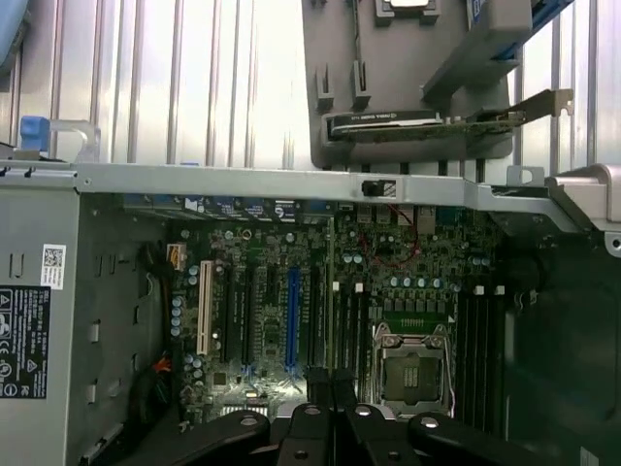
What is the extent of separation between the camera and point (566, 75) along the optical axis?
0.402 metres

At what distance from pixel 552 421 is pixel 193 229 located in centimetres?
34.7

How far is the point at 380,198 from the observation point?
0.725 ft

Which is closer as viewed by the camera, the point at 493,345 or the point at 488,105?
the point at 493,345

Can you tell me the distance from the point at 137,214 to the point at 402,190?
20.1 centimetres

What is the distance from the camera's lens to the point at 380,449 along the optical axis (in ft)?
0.279

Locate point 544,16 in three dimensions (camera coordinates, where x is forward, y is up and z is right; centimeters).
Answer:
(29.4, 17.1, 18.3)

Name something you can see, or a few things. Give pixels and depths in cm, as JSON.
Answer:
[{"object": "processor socket", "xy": [412, 374], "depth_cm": 36.4}]

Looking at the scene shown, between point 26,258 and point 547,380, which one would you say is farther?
point 547,380

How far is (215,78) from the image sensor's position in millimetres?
388

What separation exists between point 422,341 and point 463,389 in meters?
0.062

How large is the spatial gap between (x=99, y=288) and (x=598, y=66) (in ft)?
1.704

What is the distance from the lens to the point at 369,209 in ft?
1.156

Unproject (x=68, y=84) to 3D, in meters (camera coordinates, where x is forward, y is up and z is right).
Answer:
(0.382, 0.154, -0.244)

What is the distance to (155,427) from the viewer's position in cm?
28.8

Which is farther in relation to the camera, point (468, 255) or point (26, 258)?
point (468, 255)

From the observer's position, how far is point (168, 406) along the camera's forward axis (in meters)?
0.326

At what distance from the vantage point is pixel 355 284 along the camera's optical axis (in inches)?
14.14
